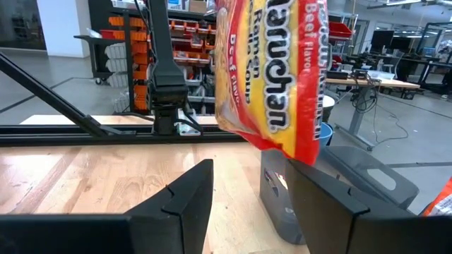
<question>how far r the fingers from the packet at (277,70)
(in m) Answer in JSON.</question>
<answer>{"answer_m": 0.051}</answer>
